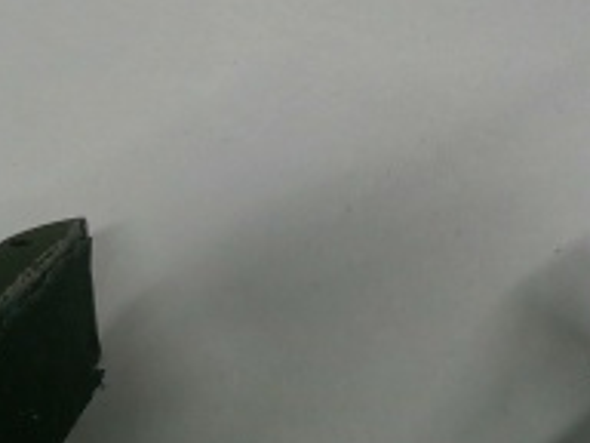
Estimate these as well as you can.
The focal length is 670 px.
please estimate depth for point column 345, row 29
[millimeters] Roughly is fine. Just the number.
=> 135
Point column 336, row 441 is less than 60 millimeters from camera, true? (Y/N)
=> N
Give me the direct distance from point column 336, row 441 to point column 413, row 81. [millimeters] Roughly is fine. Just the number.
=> 69
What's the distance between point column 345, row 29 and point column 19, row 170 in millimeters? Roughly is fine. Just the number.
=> 69
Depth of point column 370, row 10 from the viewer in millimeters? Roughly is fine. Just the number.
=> 138
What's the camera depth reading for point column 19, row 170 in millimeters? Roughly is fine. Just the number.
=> 120
